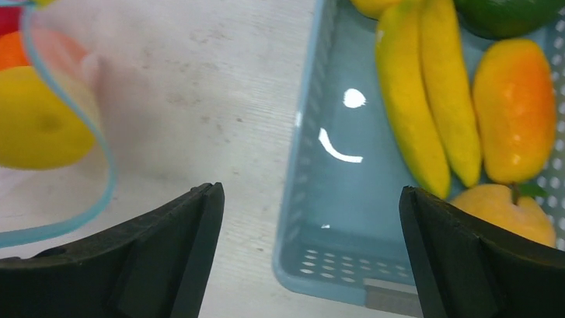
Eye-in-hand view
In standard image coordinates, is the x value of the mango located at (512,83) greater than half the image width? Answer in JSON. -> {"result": "yes"}
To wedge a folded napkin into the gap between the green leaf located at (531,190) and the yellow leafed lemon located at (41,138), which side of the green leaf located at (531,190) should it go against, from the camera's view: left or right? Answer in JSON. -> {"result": "left"}
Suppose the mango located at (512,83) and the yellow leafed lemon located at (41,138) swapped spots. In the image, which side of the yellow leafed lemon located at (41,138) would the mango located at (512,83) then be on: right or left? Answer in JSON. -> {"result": "left"}
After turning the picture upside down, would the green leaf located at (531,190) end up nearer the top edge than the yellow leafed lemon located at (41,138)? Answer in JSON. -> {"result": "yes"}
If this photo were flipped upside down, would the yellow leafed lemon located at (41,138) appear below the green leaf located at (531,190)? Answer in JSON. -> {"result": "yes"}
